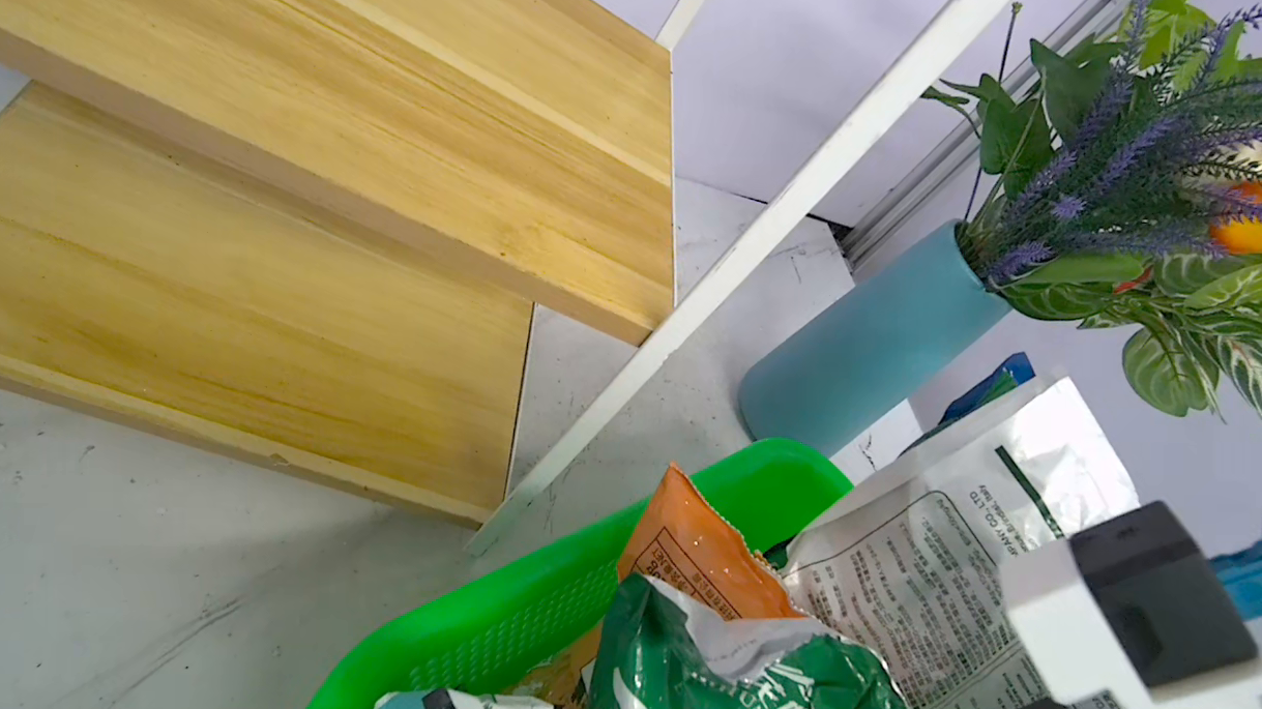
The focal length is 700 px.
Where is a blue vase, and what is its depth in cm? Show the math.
Position in the image: (898, 329)
Edges: (832, 303), (906, 397)
Span in pixels = sqrt((906 - 832)^2 + (397 - 303)^2) = 120 px
Real span: about 8.5 cm
Depth = focal length * real span / span in pixels = 700 * 8.5 / 120 = 49.6 cm
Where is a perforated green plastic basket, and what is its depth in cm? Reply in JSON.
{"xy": [511, 618], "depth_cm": 31.2}
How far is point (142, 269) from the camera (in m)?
0.348
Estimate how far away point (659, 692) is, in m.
0.229
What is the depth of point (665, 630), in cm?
24.0
